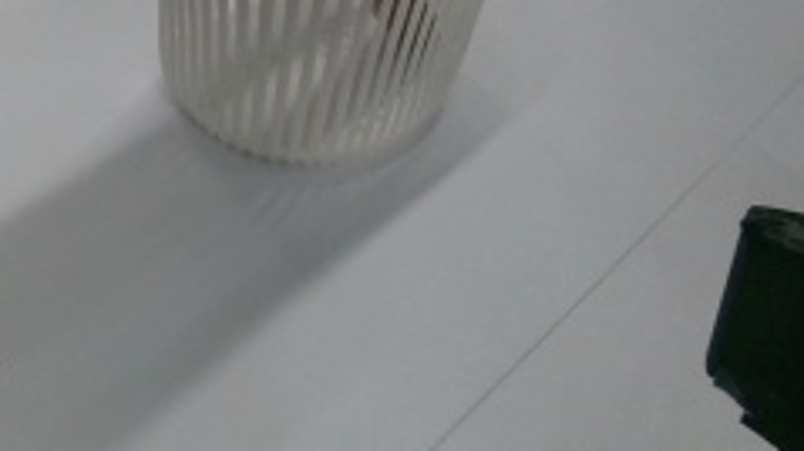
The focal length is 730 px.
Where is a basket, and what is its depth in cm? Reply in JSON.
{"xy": [327, 55], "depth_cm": 23.3}
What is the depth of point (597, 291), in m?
0.269
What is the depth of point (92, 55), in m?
0.296
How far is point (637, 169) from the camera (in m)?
0.308
